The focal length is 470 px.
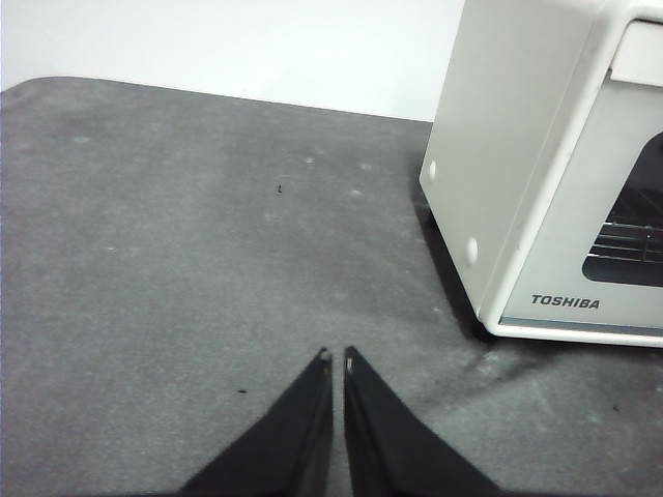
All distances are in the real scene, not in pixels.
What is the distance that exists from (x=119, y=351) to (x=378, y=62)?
0.54 meters

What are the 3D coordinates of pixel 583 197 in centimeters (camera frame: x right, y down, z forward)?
(12.1, -2.6, 23.4)

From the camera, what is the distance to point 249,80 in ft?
2.20

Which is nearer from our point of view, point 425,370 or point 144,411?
point 144,411

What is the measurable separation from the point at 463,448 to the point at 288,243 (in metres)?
0.20

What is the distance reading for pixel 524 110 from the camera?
0.816ft

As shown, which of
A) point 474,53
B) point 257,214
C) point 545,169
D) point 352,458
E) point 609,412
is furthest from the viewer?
point 257,214

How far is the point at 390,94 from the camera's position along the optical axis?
0.69 m

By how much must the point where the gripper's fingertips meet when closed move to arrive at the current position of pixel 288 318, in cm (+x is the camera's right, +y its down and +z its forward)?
(-3.4, 1.6, 18.3)

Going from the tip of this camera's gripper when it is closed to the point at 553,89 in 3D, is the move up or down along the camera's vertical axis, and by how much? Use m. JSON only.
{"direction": "up", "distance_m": 0.105}

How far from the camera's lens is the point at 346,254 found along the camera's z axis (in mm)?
379

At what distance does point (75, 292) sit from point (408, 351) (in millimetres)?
214

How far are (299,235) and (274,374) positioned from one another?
0.501 ft

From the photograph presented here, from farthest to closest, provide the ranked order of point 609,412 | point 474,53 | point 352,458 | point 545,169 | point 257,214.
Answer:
point 257,214, point 474,53, point 609,412, point 545,169, point 352,458

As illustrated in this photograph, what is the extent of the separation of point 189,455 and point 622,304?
0.830ft

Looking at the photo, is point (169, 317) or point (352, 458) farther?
point (169, 317)

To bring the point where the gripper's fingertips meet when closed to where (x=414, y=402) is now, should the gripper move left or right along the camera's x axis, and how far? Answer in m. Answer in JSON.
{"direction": "right", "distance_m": 0.041}

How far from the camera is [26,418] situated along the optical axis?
222 mm

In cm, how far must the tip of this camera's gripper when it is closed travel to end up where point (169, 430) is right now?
14.5

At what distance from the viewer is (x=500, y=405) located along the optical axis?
269 mm

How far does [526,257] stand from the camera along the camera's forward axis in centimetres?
25.5

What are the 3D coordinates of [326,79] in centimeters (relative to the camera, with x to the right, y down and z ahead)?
(-1.8, -24.4, 67.5)

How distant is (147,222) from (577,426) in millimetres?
332

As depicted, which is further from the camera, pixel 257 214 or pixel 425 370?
pixel 257 214

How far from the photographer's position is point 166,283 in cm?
31.8

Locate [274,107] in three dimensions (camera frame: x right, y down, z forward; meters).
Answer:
(-0.093, -0.203, 0.671)

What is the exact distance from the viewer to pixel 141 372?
0.25 metres
